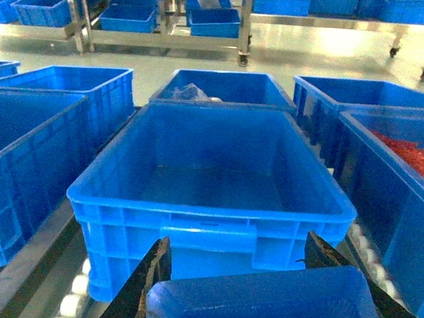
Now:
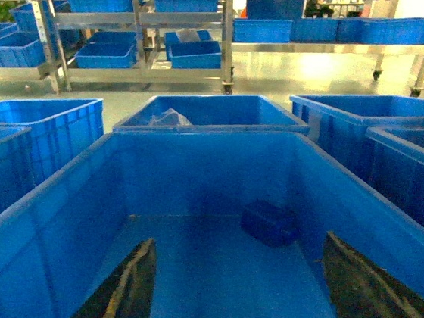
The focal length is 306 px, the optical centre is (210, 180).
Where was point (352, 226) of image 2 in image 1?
[304, 176]
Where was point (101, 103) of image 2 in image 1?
[131, 73]
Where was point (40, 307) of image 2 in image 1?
hidden
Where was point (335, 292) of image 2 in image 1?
on the gripper
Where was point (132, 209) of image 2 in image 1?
[160, 161]
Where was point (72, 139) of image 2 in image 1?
[111, 104]
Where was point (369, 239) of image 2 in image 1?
[309, 183]
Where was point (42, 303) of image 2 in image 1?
hidden
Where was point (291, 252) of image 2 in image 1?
[272, 198]
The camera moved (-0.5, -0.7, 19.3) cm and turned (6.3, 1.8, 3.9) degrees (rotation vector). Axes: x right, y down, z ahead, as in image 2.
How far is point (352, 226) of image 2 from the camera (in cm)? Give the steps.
Same point in image 1: (304, 176)
Lens distortion: small
With the camera's turn undone = (304, 176) rotated by (-6.3, -1.8, -3.9) degrees = (295, 204)
Disparity in x = 295 - 352 = -57 px
Pixels from centre = 295 - 210 = 85 px
Depth = (focal length × move right - pixels from centre × move ahead) / disparity = (306 × (-0.5) - 85 × 19.3) / (-57) = (-153 - 1640.5) / (-57) = -1793.5 / (-57) = 31.5 cm
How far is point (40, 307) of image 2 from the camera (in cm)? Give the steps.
Same point in image 1: hidden, so can't triangulate
Estimated depth ≈ 26.9 cm
